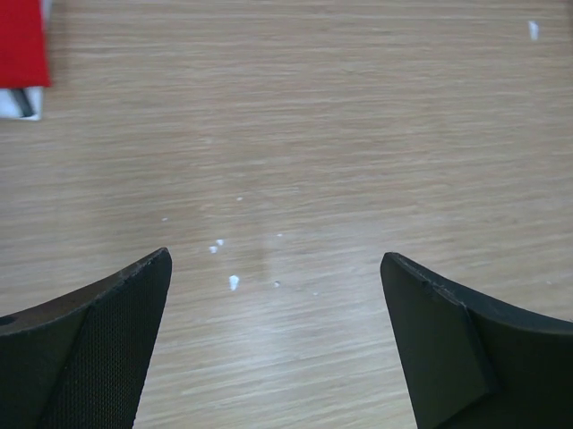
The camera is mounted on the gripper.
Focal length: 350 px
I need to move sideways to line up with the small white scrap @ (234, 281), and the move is 5.3cm left.
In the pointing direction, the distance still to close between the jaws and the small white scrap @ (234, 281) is 10.6cm.
